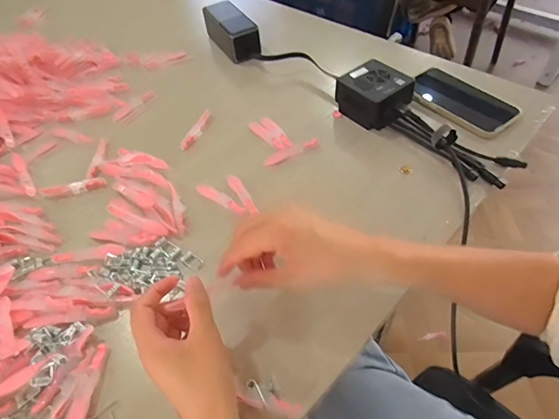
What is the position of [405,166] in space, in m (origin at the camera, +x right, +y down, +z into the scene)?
(0.151, -0.052, 0.476)

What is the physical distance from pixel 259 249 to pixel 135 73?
471mm

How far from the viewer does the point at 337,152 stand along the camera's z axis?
50.8cm

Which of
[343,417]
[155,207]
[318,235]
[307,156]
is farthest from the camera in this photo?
[307,156]

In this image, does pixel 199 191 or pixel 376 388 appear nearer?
pixel 376 388

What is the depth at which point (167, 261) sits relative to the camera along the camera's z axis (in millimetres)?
415

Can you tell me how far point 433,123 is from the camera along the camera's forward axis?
0.53m

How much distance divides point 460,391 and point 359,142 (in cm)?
41.1

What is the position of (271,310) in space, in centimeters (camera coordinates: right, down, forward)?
(-0.8, 9.5, 37.5)

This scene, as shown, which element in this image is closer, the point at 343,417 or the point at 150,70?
the point at 343,417

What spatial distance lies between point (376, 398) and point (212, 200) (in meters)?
0.27

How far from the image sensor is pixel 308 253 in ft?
1.03

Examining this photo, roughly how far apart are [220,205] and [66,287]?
0.18m

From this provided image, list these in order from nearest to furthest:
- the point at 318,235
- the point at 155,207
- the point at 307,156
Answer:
the point at 318,235 → the point at 155,207 → the point at 307,156

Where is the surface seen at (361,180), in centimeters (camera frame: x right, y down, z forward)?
(10.5, -3.7, 50.4)

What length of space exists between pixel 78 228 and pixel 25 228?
61 millimetres

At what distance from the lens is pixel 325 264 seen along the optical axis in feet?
1.04

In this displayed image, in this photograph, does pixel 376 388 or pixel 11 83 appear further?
pixel 11 83

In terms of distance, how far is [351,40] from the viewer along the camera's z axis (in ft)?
2.32

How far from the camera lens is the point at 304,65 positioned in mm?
602

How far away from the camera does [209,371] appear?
28.8cm

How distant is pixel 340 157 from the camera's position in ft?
1.66

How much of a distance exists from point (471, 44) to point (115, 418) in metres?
1.65
